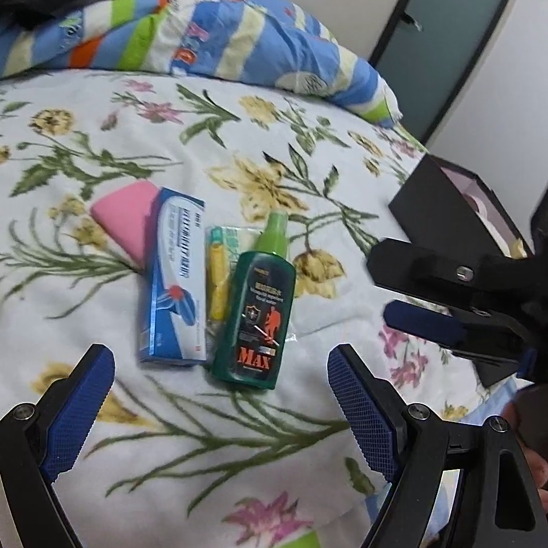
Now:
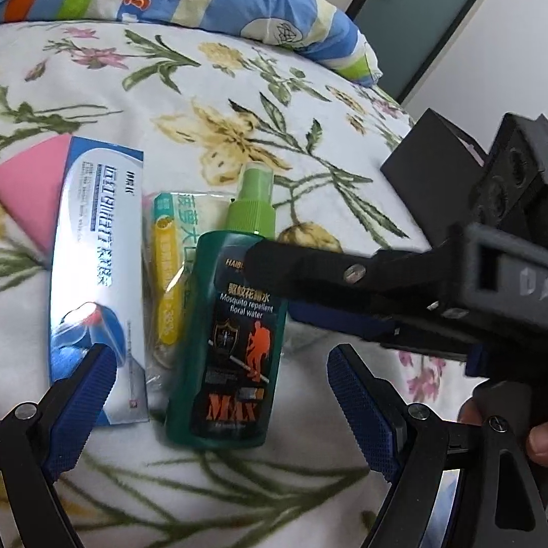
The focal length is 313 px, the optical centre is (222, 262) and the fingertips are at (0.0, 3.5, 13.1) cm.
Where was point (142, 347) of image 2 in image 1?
[204, 317]
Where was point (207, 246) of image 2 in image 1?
[243, 261]
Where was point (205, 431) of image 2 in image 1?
[236, 370]
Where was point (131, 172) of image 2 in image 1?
[198, 213]
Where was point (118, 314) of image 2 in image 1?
[192, 295]
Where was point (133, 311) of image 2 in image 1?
[199, 295]
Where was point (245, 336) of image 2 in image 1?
[265, 314]
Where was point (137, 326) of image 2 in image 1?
[202, 304]
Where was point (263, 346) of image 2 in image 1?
[276, 323]
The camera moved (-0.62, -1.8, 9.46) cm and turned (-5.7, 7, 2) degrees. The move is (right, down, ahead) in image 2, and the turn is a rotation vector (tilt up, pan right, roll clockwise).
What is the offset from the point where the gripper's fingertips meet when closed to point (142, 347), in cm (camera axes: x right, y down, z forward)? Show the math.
Same point in image 1: (204, 317)
Lens distortion: small
Corrected for the turn = (204, 317) rotated by (5.7, -7, -2) degrees = (167, 287)
Shift in y = 287 − 347 = -60 px
Pixels from centre = 287 − 262 = 25 px
Depth = (focal length × move down − pixels from centre × move ahead) ÷ shift = (313 × (-1.8) − 25 × 9.46) ÷ (-60) = (-563.4 − 236.5) ÷ (-60) = -799.9 ÷ (-60) = 13.3 cm
Right of the camera ≈ -3.6 cm
Down from the camera ≈ 3.8 cm
From the fingertips = (right, down, depth) − fingertips = (-3.6, 3.8, 13.3) − (0.0, 3.5, 13.1) = (-3.6, 0.3, 0.2) cm
Would closing now pinch that exact spot? maybe
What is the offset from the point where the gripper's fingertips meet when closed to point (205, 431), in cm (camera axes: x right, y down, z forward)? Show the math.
Same point in image 1: (236, 370)
Lens distortion: too large to triangulate
Depth ≈ 11.7 cm
Right of the camera ≈ -0.7 cm
Down from the camera ≈ 7.0 cm
From the fingertips = (right, down, depth) − fingertips = (-0.7, 7.0, 11.7) − (0.0, 3.5, 13.1) = (-0.7, 3.5, -1.4) cm
Would closing now pinch that exact spot? no
